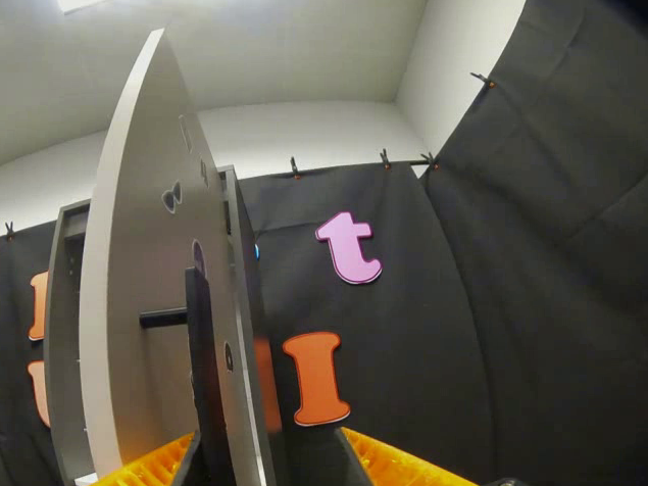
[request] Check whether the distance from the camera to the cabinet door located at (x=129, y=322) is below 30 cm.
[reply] yes
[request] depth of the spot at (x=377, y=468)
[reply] about 9.6 cm
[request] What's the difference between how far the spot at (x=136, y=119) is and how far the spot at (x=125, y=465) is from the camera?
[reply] about 9.9 cm
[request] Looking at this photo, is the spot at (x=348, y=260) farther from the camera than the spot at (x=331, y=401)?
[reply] yes
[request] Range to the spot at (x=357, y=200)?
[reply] about 111.6 cm
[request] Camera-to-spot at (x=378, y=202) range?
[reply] about 112.0 cm
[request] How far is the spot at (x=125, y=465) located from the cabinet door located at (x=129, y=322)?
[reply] about 7.5 cm
